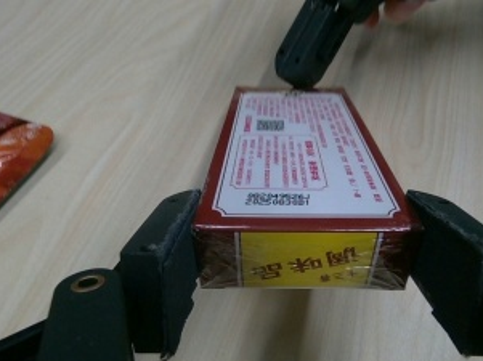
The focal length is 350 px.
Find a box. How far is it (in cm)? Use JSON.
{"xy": [307, 223], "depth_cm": 7.9}
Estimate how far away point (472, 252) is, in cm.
6.7
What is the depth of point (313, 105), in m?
0.161
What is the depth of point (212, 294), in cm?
14.7
